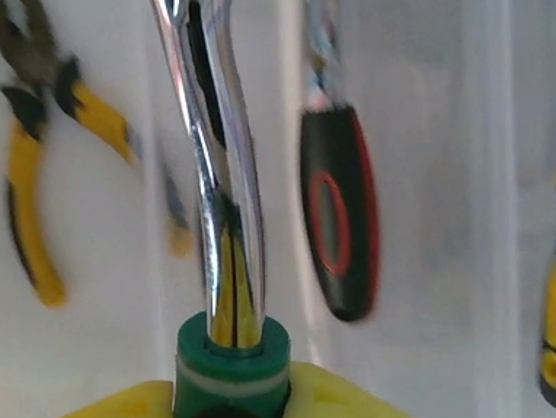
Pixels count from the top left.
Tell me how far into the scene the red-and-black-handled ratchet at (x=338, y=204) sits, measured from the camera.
6.6 inches
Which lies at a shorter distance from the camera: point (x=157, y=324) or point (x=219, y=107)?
Point (x=219, y=107)
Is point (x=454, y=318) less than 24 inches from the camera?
Yes
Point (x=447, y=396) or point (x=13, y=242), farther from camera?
Point (x=447, y=396)
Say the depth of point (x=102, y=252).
9.7 inches
